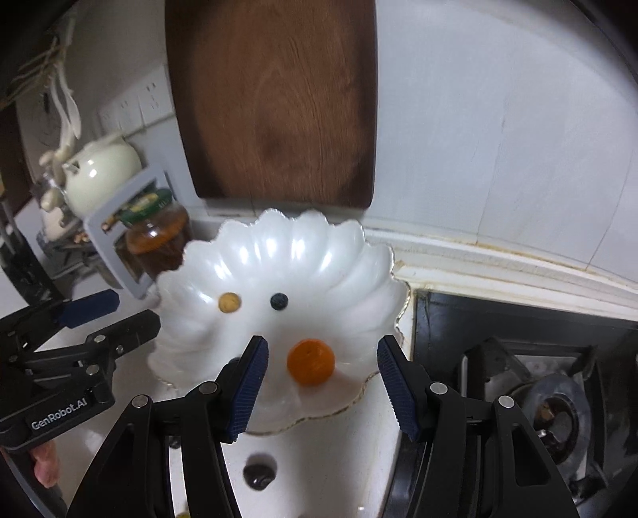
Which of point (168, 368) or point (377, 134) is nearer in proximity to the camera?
point (168, 368)

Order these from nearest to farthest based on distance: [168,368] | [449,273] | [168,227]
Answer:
1. [168,368]
2. [168,227]
3. [449,273]

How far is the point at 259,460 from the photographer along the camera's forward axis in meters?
0.18

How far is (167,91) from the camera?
236mm

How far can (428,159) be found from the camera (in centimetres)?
24.6

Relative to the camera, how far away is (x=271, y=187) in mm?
298

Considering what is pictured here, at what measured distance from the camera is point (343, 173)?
257 mm

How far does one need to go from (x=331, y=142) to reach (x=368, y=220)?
13.1 cm

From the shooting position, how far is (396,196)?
11.61 inches

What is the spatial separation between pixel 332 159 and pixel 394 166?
77 mm

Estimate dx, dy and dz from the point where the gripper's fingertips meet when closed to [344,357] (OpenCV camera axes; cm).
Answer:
(2.1, 4.8, 10.9)

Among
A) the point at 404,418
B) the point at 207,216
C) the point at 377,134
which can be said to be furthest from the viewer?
the point at 207,216

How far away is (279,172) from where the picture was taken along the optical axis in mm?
280

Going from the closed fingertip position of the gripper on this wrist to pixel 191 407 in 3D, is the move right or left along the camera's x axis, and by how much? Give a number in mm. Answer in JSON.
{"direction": "left", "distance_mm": 43}

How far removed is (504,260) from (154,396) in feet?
1.64

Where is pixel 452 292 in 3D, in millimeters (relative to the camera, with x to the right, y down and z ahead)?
(177, 25, 301)

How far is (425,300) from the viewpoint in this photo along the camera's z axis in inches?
11.53

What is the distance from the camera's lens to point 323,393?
0.20m

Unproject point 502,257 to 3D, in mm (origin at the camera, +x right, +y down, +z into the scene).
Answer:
(259, -24, 284)

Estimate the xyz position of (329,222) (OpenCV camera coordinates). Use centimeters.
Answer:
(1.0, -7.3, 34.6)

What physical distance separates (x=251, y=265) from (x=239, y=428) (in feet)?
0.93

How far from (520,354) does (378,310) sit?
0.18 meters

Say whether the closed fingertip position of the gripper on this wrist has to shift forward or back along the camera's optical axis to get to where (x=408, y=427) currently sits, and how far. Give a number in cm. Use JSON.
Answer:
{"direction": "back", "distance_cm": 6.2}

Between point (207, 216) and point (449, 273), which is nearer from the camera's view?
point (449, 273)

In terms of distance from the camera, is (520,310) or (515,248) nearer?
(520,310)

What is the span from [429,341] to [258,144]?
304 millimetres

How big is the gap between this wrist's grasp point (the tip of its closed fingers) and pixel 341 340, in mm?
134
